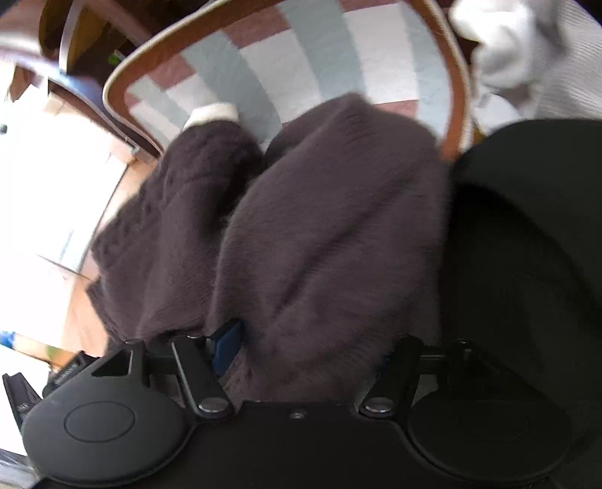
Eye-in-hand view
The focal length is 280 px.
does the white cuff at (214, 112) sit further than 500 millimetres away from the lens No
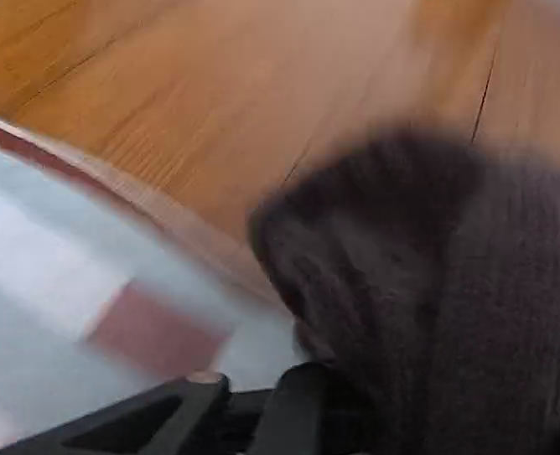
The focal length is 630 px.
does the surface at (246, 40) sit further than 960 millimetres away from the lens No
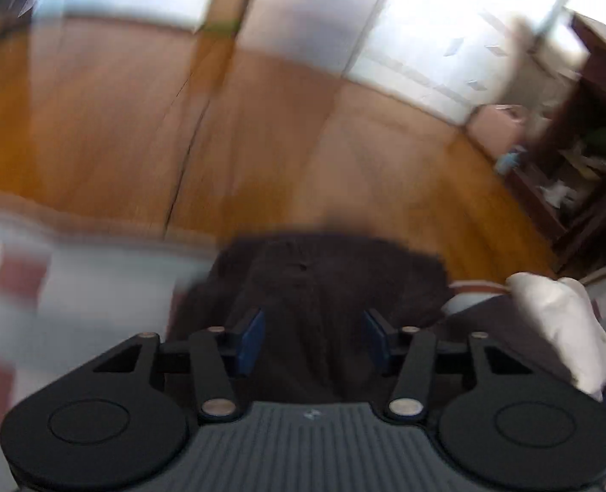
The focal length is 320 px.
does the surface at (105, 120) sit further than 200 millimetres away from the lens Yes
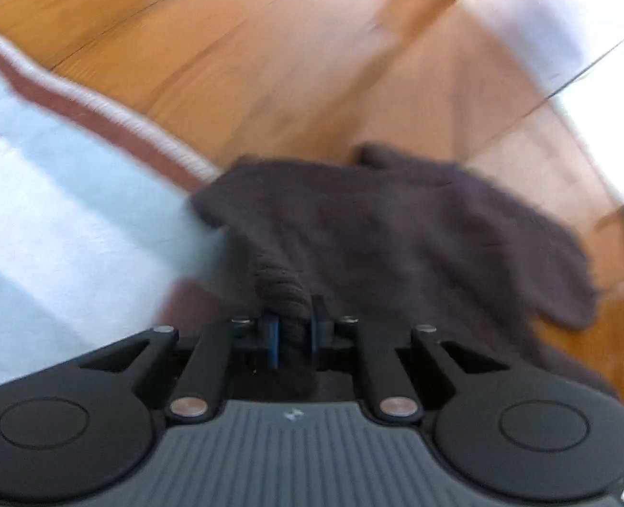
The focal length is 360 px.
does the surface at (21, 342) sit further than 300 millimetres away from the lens No
